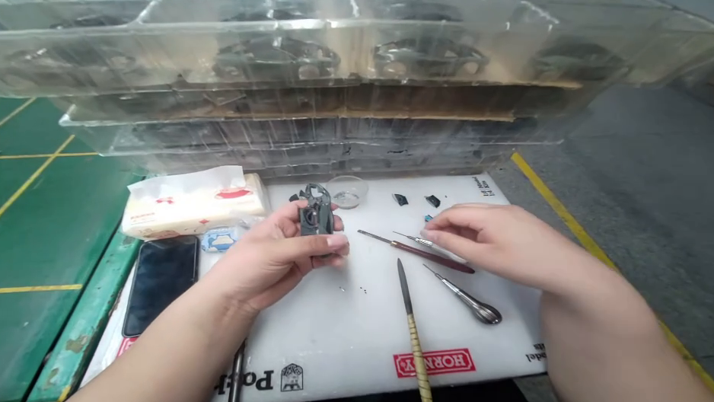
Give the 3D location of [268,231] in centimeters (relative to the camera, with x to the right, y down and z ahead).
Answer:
(-8.6, 4.0, 22.5)

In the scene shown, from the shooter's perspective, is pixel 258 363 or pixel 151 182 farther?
pixel 151 182

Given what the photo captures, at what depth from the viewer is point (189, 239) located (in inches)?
13.04

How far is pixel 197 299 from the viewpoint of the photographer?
18.5cm

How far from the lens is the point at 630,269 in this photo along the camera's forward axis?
4.201ft

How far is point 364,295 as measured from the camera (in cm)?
30.0

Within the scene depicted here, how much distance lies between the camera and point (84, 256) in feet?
1.079

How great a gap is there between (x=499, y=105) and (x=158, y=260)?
0.481 metres

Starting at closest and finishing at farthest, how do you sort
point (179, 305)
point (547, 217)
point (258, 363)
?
point (179, 305) < point (258, 363) < point (547, 217)

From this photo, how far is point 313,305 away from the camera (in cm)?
28.8

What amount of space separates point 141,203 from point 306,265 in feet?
0.830

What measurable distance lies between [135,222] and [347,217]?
0.940ft

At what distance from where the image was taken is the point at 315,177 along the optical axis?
440 mm

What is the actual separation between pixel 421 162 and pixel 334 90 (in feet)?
0.774

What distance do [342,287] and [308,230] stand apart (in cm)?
12.7

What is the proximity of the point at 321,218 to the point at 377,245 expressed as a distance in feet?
0.504

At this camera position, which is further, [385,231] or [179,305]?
[385,231]

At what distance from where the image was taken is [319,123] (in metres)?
0.284

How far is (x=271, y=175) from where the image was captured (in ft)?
1.289

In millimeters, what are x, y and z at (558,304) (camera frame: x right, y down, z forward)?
(185, 127, 220)

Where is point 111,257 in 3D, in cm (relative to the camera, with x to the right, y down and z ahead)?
(-35.9, 10.9, 31.9)

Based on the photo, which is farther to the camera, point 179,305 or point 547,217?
point 547,217

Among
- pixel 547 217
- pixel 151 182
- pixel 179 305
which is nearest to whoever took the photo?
pixel 179 305
